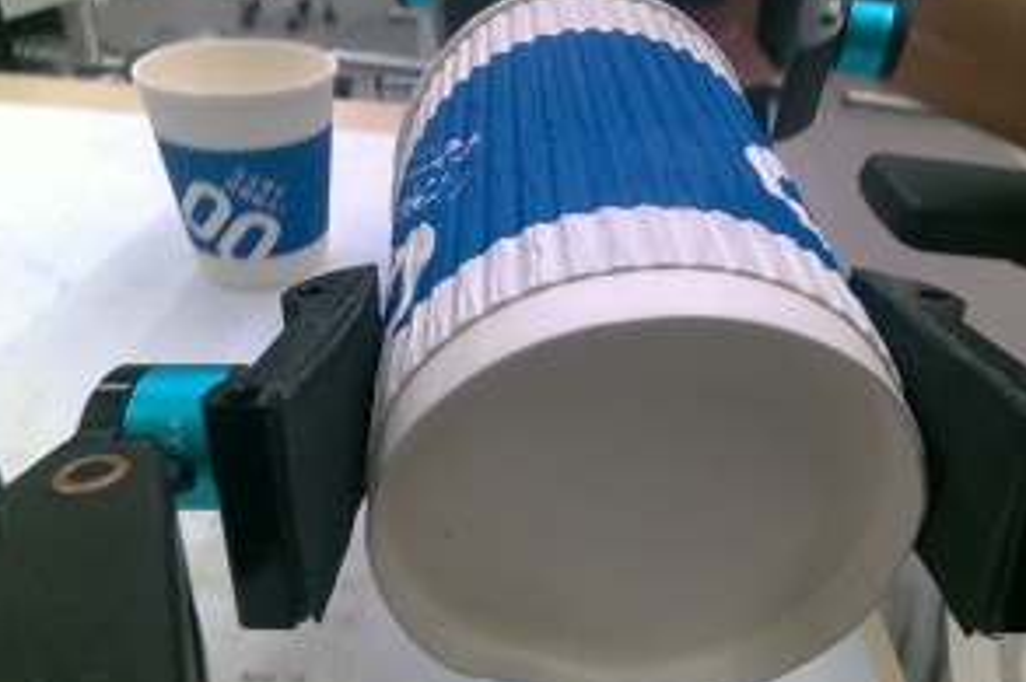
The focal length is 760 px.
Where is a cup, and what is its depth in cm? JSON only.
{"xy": [236, 96], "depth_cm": 28.2}
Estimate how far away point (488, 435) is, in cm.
7.1
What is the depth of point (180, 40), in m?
2.780
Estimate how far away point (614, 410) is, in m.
0.070
